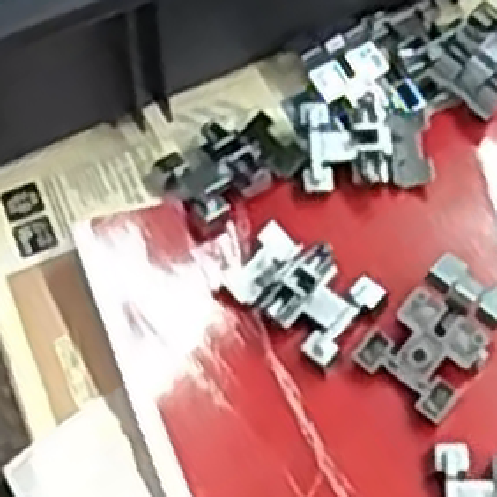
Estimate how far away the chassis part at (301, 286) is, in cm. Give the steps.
Edge pixels: (262, 227), (373, 312)
Actual span ≈ 4.4 cm
Span in the image = √((373 - 262)² + (312 - 227)²) = 140 px
Focal length ≈ 1250 px
Distance = focal length × actual span / span in the image = 1250 × 4.4 / 140 = 39.3 cm
